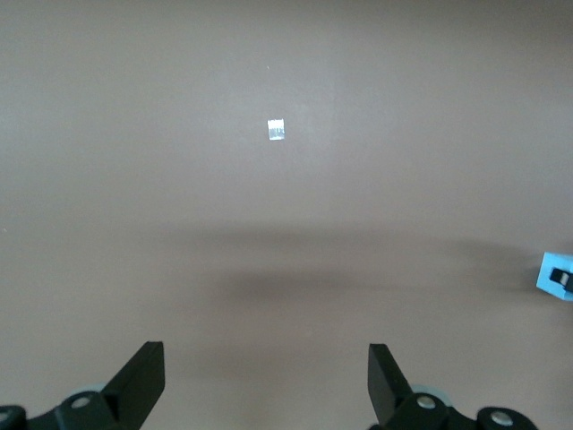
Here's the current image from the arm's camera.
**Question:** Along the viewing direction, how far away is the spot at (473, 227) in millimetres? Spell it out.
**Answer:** Five hundred seventy-three millimetres

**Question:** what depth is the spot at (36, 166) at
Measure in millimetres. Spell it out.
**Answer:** Five hundred fifty-one millimetres

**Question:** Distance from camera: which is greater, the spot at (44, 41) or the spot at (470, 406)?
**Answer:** The spot at (470, 406)

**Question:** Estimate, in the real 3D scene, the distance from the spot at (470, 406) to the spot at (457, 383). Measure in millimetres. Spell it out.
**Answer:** Fifty-six millimetres

